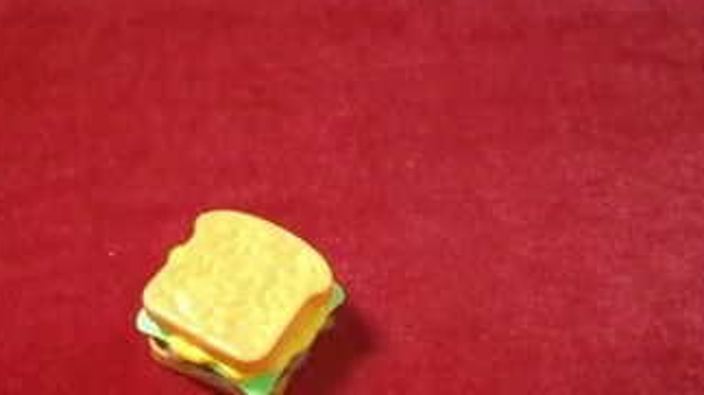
[request] From what you can see, is the toy sandwich at (240, 300) too wide to fit between fingers opened to 13 cm?
[reply] no
[request] For the toy sandwich at (240, 300) to end up horizontally centred in the image, which way sideways does it need to move?
[reply] right
